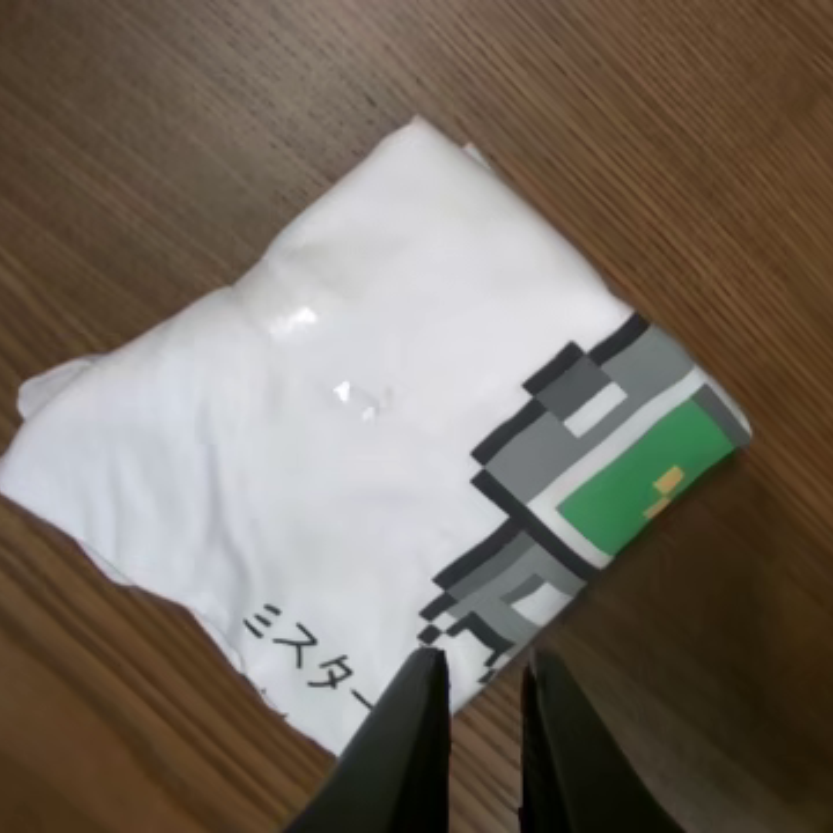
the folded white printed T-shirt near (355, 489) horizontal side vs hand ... left
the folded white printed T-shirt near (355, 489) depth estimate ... 22 centimetres
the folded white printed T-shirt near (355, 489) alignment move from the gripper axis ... 4 centimetres to the left, 4 centimetres down
